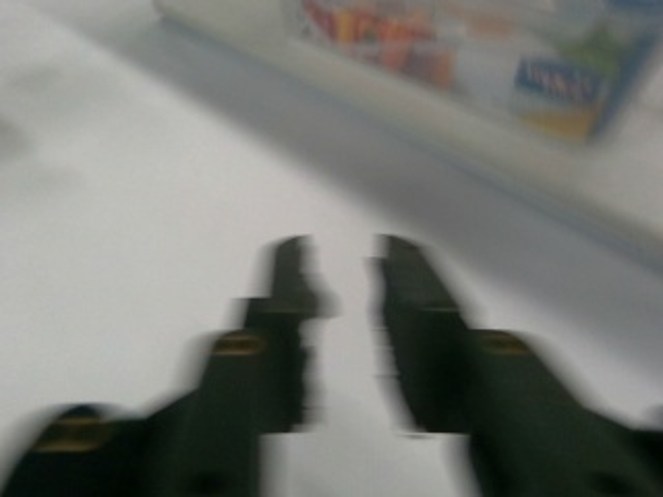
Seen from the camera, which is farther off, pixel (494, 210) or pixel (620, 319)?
My answer is pixel (494, 210).
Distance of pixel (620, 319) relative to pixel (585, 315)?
Straight line: 0.5 inches.
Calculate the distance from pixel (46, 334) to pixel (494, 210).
Approximately 7.8 inches.
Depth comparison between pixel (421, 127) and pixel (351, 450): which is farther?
The more distant is pixel (421, 127).
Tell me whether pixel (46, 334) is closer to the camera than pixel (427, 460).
Nope
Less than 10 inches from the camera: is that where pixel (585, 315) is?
Yep
